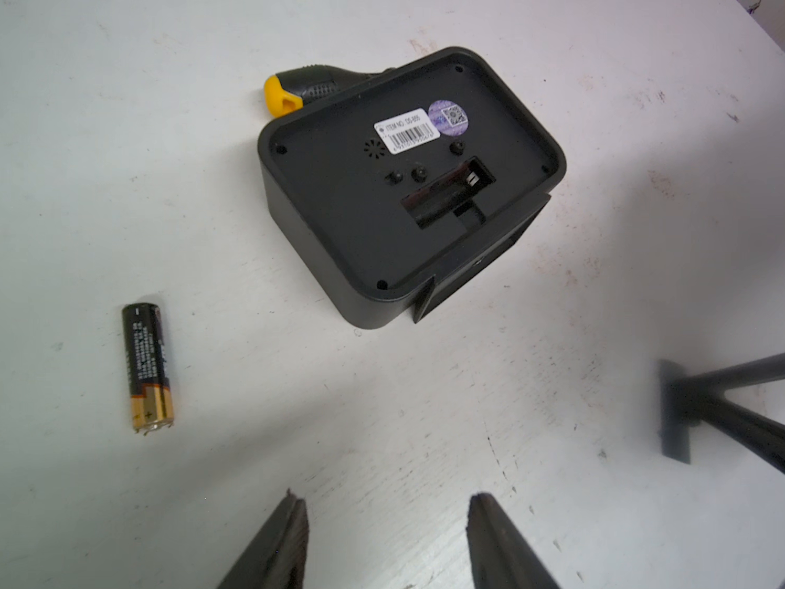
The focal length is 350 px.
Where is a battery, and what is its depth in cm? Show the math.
Position in the image: (143, 322)
Opposite edges: (142, 303), (154, 430)
Size in pixels = sqrt((154 - 142)**2 + (430 - 303)**2) = 128 px
Actual size ~ 5.0 cm
Distance = focal length * actual size / size in pixels = 350 * 5.0 / 128 = 13.7 cm
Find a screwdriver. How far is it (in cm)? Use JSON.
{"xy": [294, 88], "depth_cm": 19.1}
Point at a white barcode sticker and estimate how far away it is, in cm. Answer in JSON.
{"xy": [409, 129], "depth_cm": 18.4}
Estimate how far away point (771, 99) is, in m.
0.355
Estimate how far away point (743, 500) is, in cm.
20.2
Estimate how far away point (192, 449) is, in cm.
14.9
